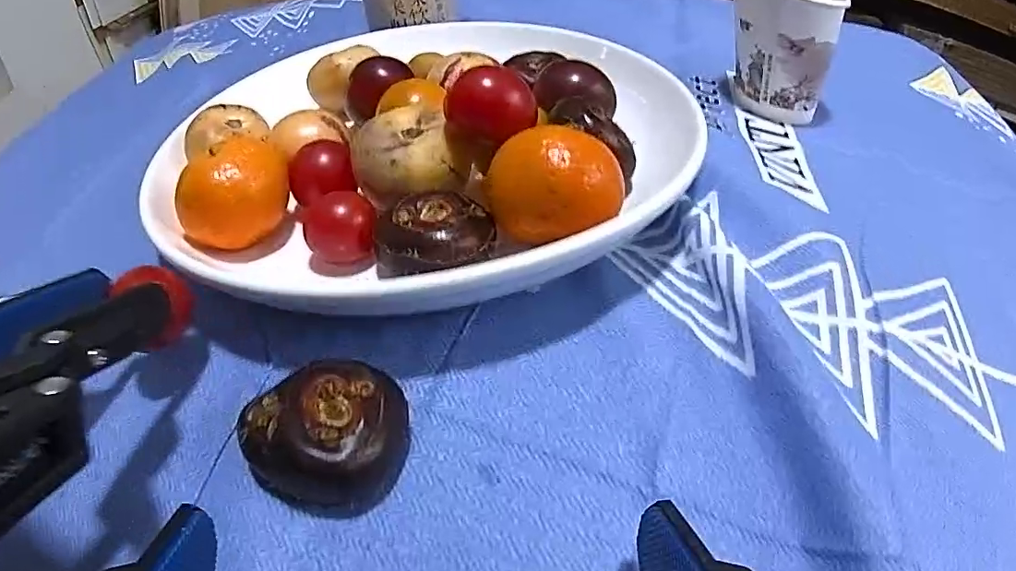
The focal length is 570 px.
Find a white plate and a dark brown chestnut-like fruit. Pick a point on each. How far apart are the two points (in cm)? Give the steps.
White plate: at (658, 113), depth ≈ 23.3 cm
Dark brown chestnut-like fruit: at (325, 438), depth ≈ 14.7 cm
Difference in the image plane ≈ 18.9 cm
Depth difference = 23.3 - 14.7 = 8.6 cm
Straight-line distance = sqrt(difference in the image plane^2 + depth difference^2) = sqrt(18.9^2 + 8.6^2) = 20.8 cm
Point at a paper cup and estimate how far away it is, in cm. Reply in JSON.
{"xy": [786, 13], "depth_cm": 21.4}
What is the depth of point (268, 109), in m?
0.30
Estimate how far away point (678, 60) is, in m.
0.33
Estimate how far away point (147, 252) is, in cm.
25.7
